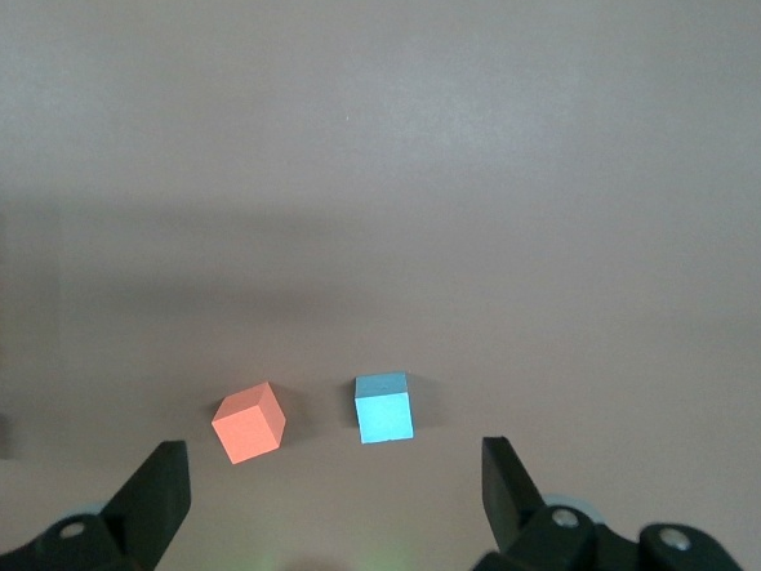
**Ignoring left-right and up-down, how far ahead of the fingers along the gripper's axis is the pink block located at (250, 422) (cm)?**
39.0

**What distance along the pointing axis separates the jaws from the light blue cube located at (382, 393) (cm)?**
40.1

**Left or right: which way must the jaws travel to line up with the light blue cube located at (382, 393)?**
right

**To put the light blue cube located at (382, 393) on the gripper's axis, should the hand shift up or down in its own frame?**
down

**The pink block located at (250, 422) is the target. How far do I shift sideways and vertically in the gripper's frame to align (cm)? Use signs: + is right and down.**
[-12.1, 16.8]

